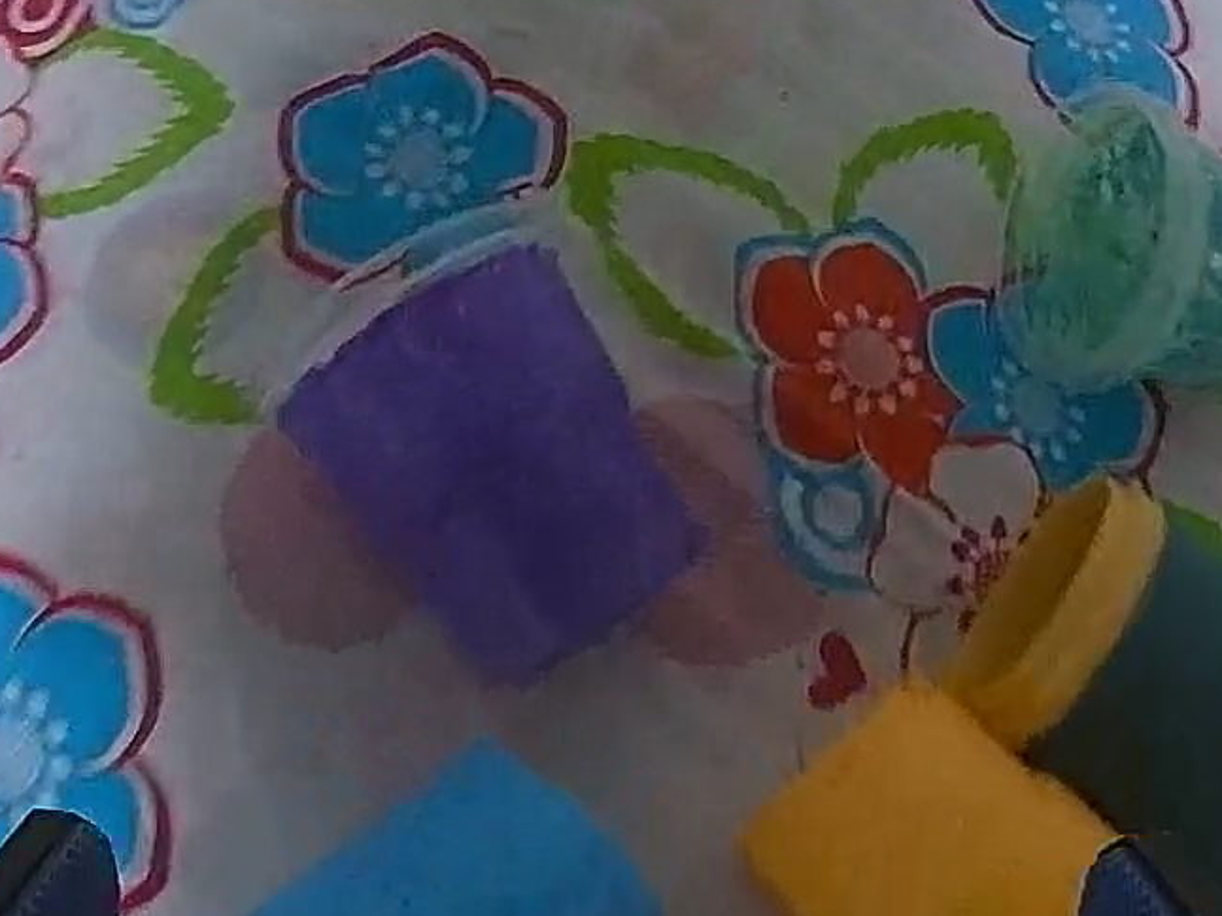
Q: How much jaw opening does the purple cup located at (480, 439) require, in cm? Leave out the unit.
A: 7.5
